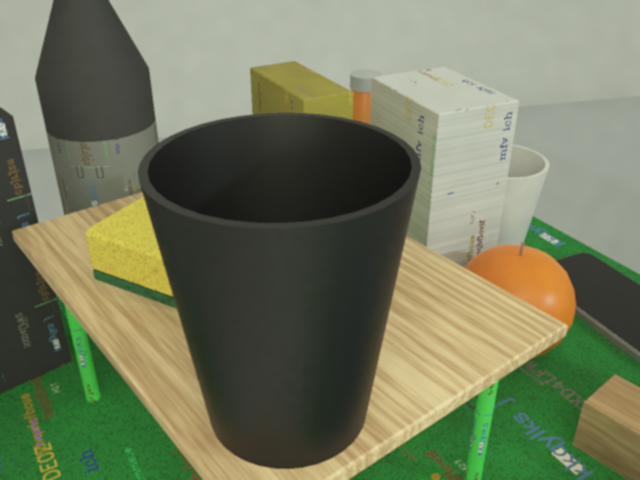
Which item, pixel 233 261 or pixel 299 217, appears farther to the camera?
pixel 299 217

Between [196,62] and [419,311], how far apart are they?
116.77 inches

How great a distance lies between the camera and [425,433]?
1.401 feet

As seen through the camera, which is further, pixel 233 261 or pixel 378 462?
pixel 378 462

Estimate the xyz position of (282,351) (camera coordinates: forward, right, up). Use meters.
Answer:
(0.209, -0.012, -0.035)

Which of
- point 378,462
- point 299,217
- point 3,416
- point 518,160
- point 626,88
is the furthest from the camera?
point 626,88

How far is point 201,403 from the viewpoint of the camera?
0.905 ft

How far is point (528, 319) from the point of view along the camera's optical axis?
0.325 metres

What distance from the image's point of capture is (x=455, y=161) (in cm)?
47.1

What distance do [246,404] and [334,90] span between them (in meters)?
0.302

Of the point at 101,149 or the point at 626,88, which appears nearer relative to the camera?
the point at 101,149

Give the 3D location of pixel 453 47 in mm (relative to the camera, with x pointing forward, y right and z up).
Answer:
(3372, 668, 963)

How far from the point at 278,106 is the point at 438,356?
0.264 metres

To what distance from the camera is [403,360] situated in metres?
0.299

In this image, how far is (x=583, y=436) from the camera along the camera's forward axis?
0.410 meters

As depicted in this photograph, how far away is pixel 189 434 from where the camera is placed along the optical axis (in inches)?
10.29

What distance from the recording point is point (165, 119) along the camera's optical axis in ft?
10.498

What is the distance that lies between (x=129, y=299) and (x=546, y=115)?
3.487 meters

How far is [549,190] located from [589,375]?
2.412 meters

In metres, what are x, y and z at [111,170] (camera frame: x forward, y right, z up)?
(0.465, -0.144, 0.048)

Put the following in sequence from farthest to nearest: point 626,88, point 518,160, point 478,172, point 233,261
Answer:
1. point 626,88
2. point 518,160
3. point 478,172
4. point 233,261

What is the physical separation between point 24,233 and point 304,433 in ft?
0.801

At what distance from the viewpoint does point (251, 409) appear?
0.228 m
